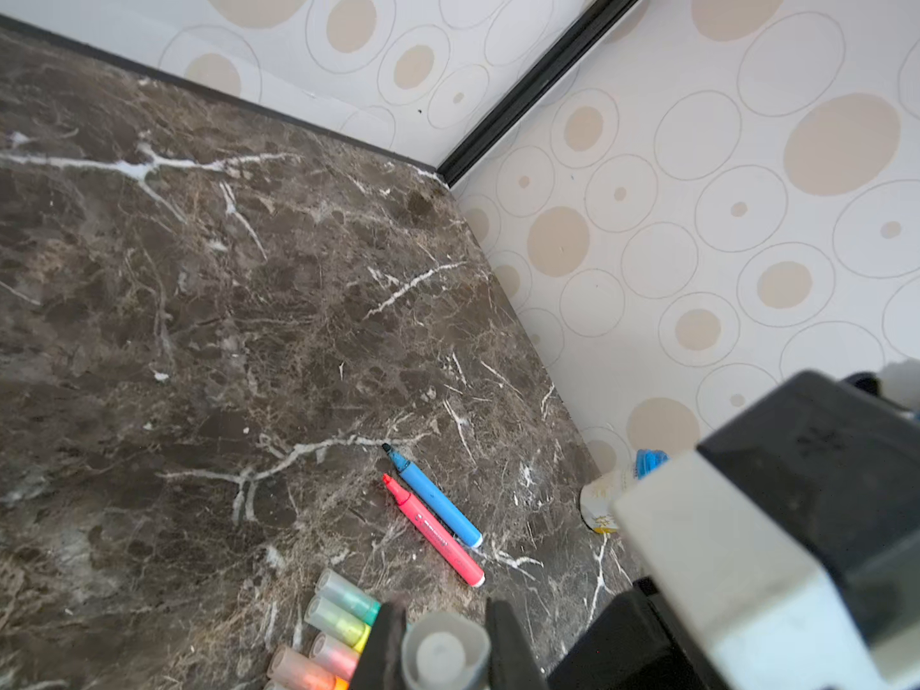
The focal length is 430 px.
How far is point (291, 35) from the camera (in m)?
0.429
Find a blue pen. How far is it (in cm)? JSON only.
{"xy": [441, 506], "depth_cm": 36.4}
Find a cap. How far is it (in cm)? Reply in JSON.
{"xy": [335, 585], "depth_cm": 26.7}
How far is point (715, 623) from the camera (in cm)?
6.4
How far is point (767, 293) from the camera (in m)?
0.584
